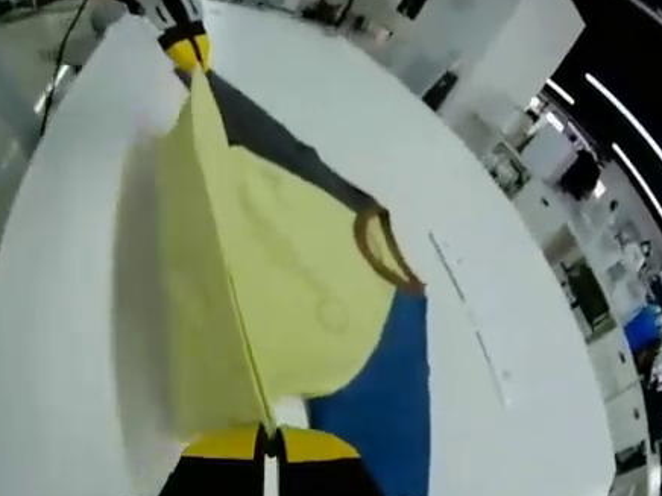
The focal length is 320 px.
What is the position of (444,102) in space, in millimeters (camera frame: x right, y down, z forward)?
(1048, -1299, 2552)

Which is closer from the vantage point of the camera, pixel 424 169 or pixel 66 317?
pixel 66 317

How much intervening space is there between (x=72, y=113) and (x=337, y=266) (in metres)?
0.43

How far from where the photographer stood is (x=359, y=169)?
0.54m

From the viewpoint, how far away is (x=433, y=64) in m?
2.58

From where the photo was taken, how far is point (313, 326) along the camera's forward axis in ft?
0.95

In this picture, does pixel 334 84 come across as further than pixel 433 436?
Yes

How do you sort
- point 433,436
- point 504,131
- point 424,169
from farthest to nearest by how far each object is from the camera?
point 504,131
point 424,169
point 433,436

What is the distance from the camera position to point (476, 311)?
45.2 cm

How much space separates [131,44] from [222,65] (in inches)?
9.40

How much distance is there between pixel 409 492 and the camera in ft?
0.75

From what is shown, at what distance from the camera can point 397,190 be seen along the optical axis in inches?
21.91

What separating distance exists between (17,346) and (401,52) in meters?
3.62

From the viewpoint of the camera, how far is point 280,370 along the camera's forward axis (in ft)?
0.81

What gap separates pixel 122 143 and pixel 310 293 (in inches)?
11.64

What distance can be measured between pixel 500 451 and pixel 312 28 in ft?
6.43

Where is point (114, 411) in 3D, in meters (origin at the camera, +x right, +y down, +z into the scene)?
(-0.146, 0.112, 0.163)

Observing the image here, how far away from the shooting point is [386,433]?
0.26m

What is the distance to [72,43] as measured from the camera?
44.96 inches

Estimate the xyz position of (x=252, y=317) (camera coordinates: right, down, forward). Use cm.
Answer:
(-6.6, 6.0, 26.5)

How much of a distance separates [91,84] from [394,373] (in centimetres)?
61.9

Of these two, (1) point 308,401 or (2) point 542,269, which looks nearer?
(1) point 308,401

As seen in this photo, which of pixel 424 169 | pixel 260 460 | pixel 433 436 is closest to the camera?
pixel 260 460
